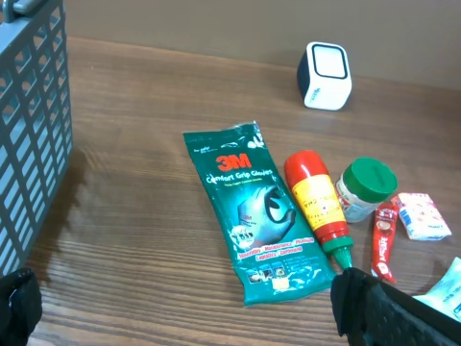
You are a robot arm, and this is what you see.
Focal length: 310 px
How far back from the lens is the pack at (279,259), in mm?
Somewhere near 398mm.
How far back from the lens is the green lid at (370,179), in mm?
Somewhere near 426mm.
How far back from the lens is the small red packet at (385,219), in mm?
Somewhere near 476mm.
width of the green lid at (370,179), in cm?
Close to 6.3cm.
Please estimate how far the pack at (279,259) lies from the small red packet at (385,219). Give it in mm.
About 205mm, straight-line.
